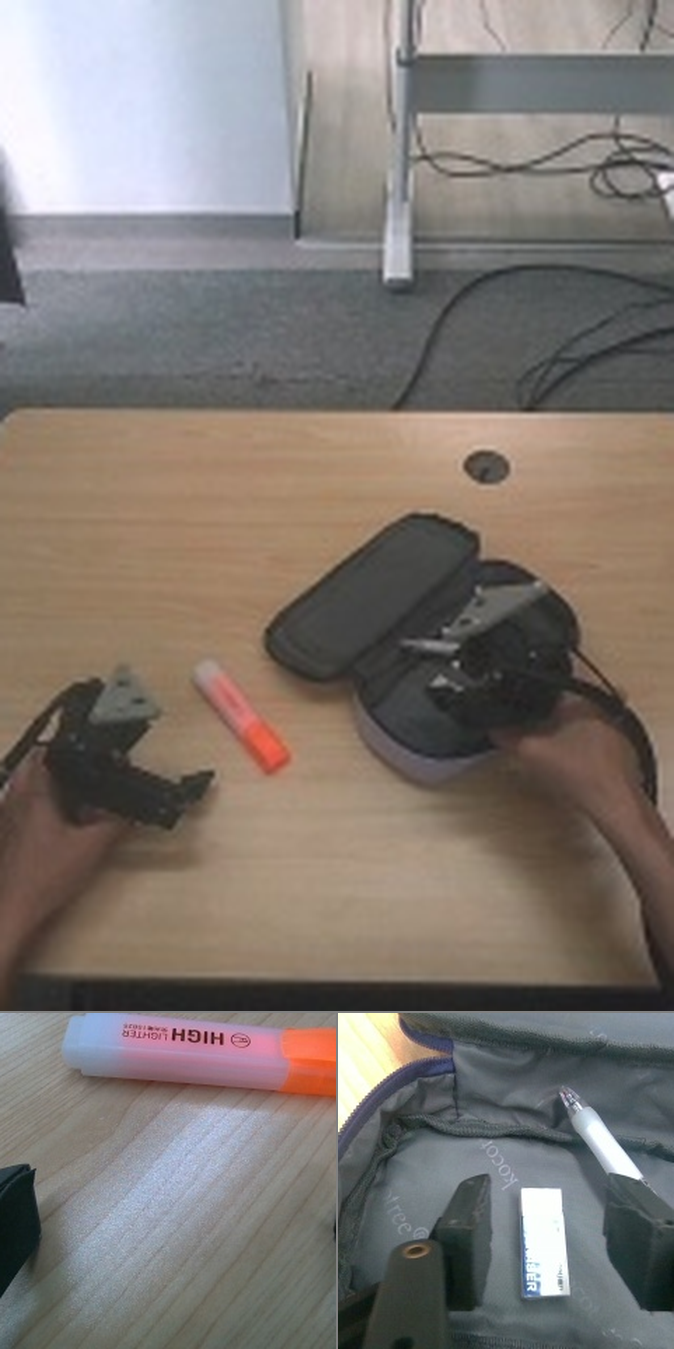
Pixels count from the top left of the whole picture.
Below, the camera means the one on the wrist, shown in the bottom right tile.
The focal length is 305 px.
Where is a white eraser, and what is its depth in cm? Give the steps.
Position in the image: (544, 1242)
Edge pixels: (543, 1187), (546, 1295)
Apparent size = sqrt((546 - 543)**2 + (1295 - 1187)**2) = 108 px
True size ~ 4.2 cm
Distance from the camera = focal length * true size / apparent size = 305 * 4.2 / 108 = 11.9 cm
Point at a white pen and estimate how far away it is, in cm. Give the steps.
Position in the image: (600, 1139)
Edge pixels: (588, 1144), (607, 1129)
Apparent size = sqrt((607 - 588)**2 + (1144 - 1129)**2) = 24 px
True size ~ 1.0 cm
Distance from the camera = focal length * true size / apparent size = 305 * 1.0 / 24 = 12.7 cm
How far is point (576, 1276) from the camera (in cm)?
12.3
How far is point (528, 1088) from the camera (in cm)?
14.0
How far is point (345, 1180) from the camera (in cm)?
11.0
